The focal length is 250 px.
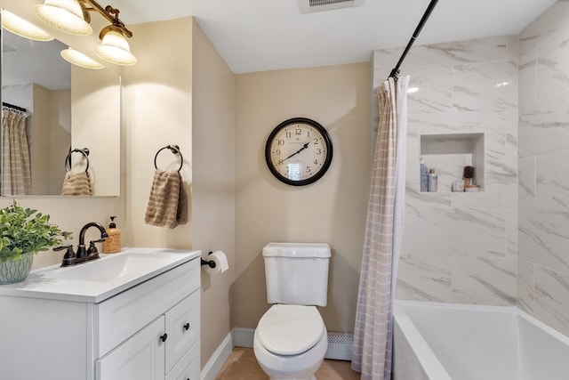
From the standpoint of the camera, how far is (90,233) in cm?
135

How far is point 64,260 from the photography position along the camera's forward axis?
45.2 inches

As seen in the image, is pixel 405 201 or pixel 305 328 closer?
pixel 305 328

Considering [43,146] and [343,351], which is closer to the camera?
[43,146]

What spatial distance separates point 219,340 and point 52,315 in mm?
1247

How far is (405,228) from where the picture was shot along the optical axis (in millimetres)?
1794

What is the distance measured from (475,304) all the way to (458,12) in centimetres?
186

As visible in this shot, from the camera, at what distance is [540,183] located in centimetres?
149

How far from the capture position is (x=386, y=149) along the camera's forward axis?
1644 mm

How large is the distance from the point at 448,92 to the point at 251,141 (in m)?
1.51

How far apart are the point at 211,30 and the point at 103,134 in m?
0.93

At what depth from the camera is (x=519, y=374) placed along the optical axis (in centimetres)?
151

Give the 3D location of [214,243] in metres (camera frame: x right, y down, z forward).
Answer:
(-0.49, 0.38, 1.77)

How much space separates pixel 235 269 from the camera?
215 cm

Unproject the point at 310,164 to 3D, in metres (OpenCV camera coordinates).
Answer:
(0.21, -0.21, 2.04)

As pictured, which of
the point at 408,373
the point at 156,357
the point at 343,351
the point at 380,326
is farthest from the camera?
the point at 343,351

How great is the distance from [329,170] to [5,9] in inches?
75.2

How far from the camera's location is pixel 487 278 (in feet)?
5.58

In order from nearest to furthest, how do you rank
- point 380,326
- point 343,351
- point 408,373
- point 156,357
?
1. point 156,357
2. point 408,373
3. point 380,326
4. point 343,351

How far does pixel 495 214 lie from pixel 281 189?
1518mm

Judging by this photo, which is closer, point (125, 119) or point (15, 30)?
point (15, 30)

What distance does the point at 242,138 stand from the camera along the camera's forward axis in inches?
85.0

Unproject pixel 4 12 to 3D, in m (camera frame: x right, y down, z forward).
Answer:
(-1.15, -0.73, 1.03)
